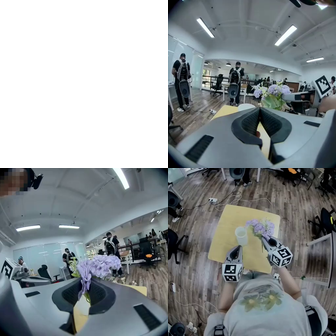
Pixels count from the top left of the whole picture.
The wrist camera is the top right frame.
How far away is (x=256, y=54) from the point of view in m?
3.191

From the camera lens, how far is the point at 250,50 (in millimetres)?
3121

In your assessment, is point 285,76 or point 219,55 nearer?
point 219,55

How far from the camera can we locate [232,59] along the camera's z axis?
3.087m

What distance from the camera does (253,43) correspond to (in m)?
3.039

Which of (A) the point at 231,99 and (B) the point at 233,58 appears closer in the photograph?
(A) the point at 231,99

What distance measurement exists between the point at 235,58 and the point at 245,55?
2.498ft

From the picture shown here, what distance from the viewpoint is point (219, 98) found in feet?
7.879

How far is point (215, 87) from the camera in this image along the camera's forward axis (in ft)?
8.377

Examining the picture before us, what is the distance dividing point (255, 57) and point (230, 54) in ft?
5.640

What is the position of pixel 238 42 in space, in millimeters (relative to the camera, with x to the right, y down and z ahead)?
(-1089, -2977, 2962)

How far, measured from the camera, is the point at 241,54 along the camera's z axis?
10.195 feet

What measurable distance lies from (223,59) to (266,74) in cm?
444.7

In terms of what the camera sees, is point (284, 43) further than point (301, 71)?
No

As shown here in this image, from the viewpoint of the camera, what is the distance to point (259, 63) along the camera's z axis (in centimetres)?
325.7

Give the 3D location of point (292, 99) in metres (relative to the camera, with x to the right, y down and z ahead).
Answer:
(0.138, 0.058, 0.135)

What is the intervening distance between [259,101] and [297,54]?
485.3cm
